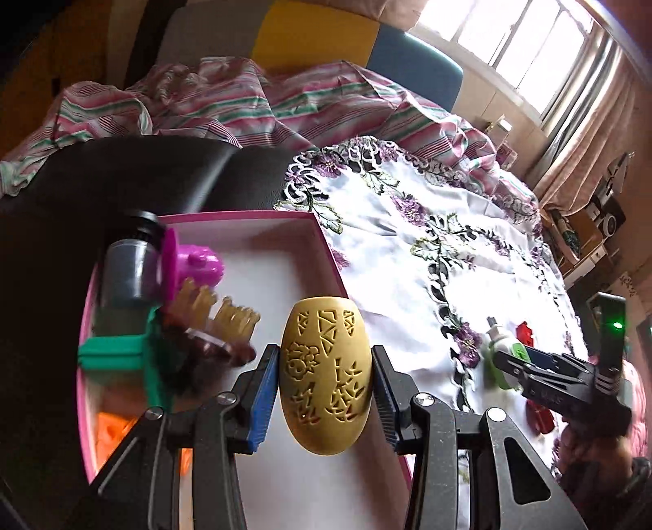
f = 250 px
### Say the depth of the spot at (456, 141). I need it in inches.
approximately 19.3 in

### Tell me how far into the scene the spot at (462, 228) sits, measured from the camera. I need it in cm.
approximately 37.7 cm

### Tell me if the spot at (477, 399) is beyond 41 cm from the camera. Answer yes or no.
no

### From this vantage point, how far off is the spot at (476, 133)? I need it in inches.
approximately 20.2 in

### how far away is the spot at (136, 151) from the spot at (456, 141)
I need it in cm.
approximately 68.1 cm

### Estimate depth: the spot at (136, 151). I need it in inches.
approximately 10.3 in

